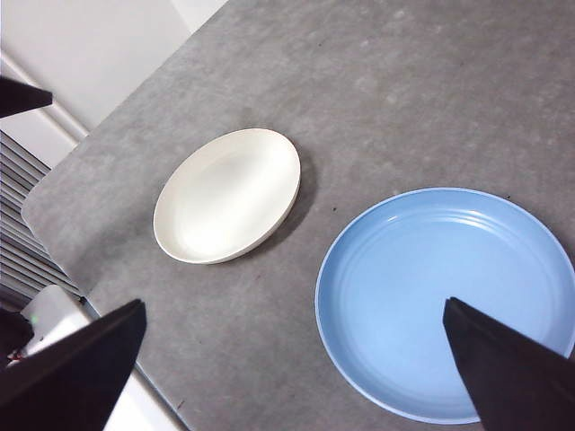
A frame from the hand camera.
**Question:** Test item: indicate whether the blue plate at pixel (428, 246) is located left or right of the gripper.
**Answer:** right

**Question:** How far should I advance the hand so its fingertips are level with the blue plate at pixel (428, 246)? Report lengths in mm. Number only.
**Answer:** 225

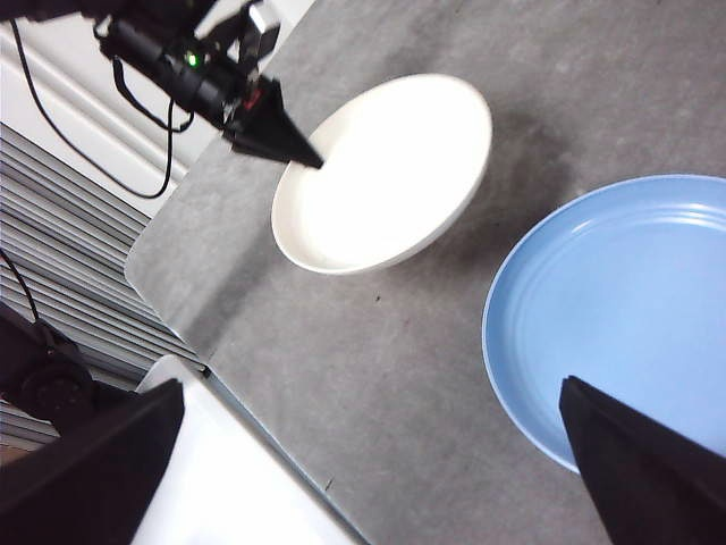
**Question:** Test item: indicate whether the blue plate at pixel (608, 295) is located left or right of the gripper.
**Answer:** right

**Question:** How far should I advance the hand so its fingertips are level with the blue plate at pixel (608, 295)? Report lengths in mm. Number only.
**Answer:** 201

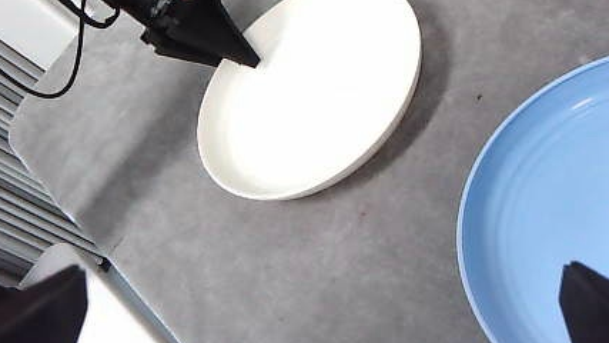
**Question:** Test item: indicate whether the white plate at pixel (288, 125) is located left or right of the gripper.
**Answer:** left

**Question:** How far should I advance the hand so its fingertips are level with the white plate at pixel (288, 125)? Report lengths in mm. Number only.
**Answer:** 360

